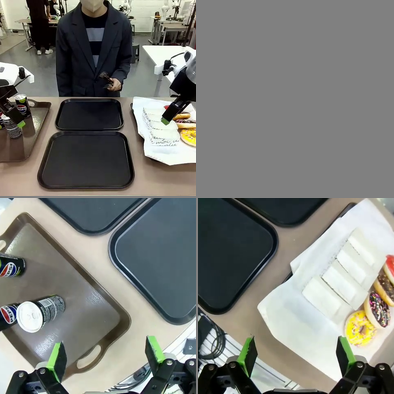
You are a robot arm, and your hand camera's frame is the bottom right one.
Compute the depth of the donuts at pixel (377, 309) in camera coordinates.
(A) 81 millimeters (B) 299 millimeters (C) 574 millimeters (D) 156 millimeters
(B) 299 millimeters
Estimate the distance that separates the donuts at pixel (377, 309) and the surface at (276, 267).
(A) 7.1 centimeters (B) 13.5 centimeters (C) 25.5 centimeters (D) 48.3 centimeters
(C) 25.5 centimeters
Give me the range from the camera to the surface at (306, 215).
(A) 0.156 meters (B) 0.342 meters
(B) 0.342 meters
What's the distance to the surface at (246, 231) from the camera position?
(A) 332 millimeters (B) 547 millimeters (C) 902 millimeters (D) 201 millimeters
(A) 332 millimeters
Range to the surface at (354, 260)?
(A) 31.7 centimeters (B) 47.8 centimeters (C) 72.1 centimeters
(A) 31.7 centimeters
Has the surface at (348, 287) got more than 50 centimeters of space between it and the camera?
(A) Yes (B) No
(B) No
